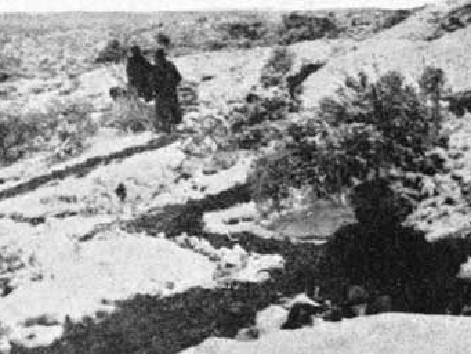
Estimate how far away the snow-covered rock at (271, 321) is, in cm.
698.8
